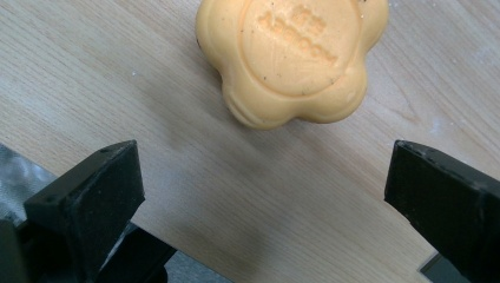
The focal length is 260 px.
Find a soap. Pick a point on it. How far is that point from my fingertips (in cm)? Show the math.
Where the fingertips would meet: at (269, 156), depth ≈ 11.2 cm
Soap: at (285, 47), depth ≈ 8.0 cm
Forward = object depth − fingertip depth = 8.0 − 11.2 = -3.2 cm
Right of the fingertips ≈ 0.3 cm
Down from the fingertips ≈ -3.6 cm
Distance = √(forward² + right² + down²) = √((-3.2)² + 0.3² + (-3.6)²) = 4.8 cm
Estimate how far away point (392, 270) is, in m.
0.138
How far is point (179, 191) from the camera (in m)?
0.124
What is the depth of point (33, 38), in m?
0.107
